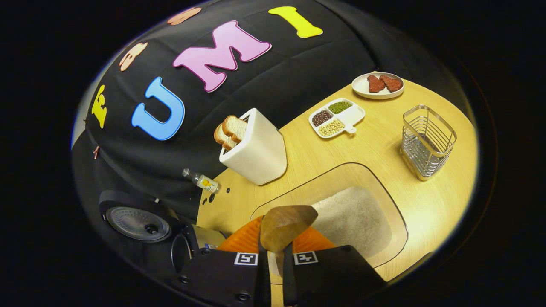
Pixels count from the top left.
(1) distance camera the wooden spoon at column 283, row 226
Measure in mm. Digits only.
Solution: 79
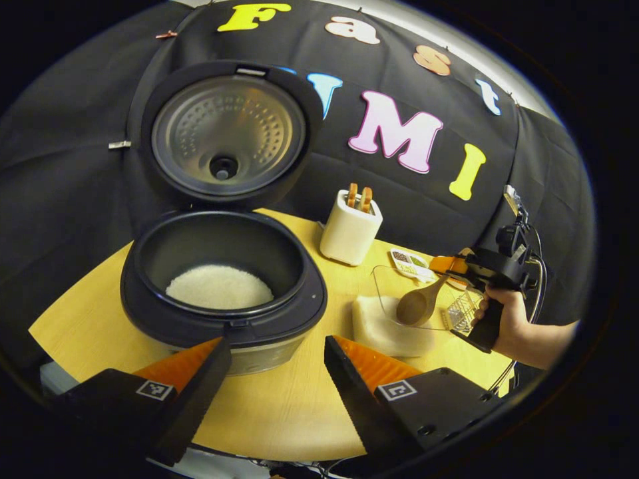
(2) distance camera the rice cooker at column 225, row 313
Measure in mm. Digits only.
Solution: 152
